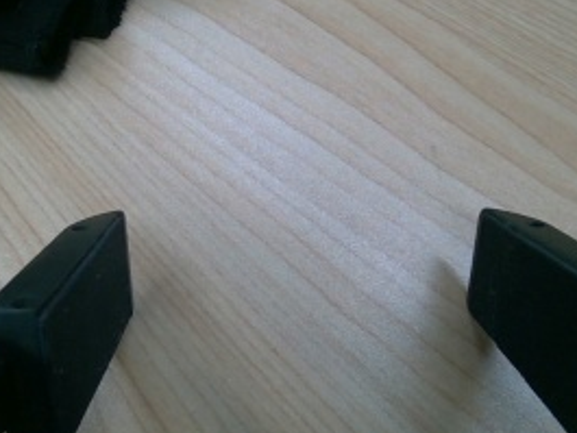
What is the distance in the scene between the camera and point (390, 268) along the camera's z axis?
0.11 meters

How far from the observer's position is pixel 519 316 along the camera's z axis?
0.08 meters

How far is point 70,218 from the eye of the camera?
0.359 ft

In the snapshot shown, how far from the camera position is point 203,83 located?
0.418 feet

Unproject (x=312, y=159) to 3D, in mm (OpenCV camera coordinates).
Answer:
(6, -14, 119)

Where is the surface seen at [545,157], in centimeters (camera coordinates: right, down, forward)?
(6.5, -1.5, 12.3)

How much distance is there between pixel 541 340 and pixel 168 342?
6.9cm

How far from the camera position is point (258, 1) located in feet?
0.46

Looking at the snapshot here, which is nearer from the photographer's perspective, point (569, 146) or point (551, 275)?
point (551, 275)

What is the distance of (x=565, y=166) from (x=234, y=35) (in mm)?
95

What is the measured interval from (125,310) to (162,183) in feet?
0.12

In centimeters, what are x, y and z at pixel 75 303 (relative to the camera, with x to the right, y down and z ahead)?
(-2.9, 1.2, 6.3)

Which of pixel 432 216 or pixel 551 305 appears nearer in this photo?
pixel 551 305

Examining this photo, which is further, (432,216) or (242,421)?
(432,216)

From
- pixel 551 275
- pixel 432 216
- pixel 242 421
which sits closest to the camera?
pixel 551 275

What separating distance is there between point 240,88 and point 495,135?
6.8cm

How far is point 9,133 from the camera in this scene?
0.12 meters

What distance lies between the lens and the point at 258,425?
0.09 meters

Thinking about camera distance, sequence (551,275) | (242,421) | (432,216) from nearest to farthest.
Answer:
(551,275), (242,421), (432,216)

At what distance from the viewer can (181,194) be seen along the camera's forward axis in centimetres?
11.3

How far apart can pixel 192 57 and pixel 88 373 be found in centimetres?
9.3

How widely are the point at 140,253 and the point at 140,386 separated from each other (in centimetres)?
2.9

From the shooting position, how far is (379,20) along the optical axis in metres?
0.14
